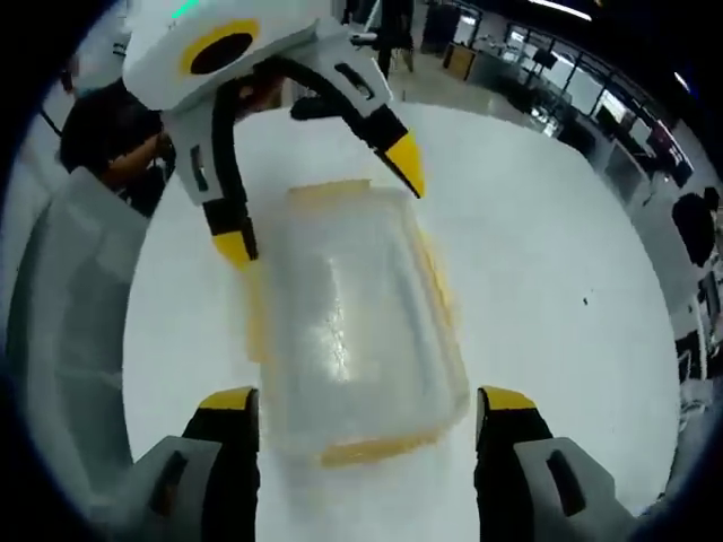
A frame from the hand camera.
Which one's nearer, point (207,101) or point (510,223)? Tell me briefly.
Answer:
Of point (207,101) and point (510,223), the lower depth value goes to point (207,101).
Which one's nearer, point (209,407) or point (192,359)? Tell me briefly.
Answer:
Of point (209,407) and point (192,359), the lower depth value goes to point (209,407).
Which one's nearer, point (226,331) or point (231,194)? Tell me briefly.
Answer:
Of point (226,331) and point (231,194), the lower depth value goes to point (231,194).
Give the depth of point (551,401) relative to the camera. Tell me briefly.
Answer:
Point (551,401) lies at roughly 0.168 metres from the camera.
Report the point-to-point distance between point (209,407) and point (192,359). Tell me briefly.
Answer:
From point (209,407) to point (192,359) it is 0.138 metres.
What distance separates point (231,194) from point (510,223)? Tell me briefly.
Answer:
The direct distance between point (231,194) and point (510,223) works out to 0.315 metres.
